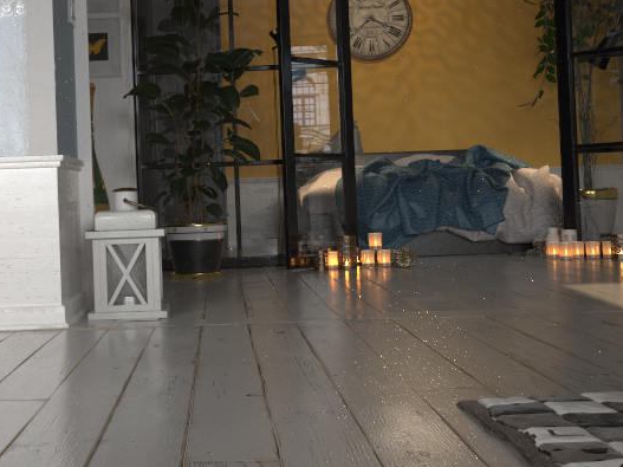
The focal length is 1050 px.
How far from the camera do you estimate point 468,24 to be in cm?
915

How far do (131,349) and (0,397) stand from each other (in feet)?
2.42

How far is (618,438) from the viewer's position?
173cm

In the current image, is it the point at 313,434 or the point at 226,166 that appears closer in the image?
the point at 313,434

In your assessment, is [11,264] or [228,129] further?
[228,129]

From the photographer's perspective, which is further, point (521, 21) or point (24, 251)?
point (521, 21)

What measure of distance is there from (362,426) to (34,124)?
2.00 meters

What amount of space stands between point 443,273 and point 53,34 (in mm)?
2680

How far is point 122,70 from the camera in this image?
613cm

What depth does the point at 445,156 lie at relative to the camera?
8352mm

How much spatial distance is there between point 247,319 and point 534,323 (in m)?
0.95

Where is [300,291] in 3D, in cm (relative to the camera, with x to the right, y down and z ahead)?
(-5, 26, 472)

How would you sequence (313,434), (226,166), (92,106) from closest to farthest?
(313,434) → (92,106) → (226,166)

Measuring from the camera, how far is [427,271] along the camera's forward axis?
5710 mm

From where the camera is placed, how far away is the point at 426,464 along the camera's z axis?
1685mm

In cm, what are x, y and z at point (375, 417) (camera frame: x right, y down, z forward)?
(12, 35, 202)

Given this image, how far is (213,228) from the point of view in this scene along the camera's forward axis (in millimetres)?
5592

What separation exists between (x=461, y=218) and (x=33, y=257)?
385cm

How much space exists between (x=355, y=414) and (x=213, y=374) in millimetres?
591

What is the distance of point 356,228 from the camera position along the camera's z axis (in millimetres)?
6424

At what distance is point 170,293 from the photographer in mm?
4719

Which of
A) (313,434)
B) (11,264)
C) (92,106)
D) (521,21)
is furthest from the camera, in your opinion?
(521,21)

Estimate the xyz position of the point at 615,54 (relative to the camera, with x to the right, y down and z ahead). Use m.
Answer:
(1.76, -1.05, 6.30)
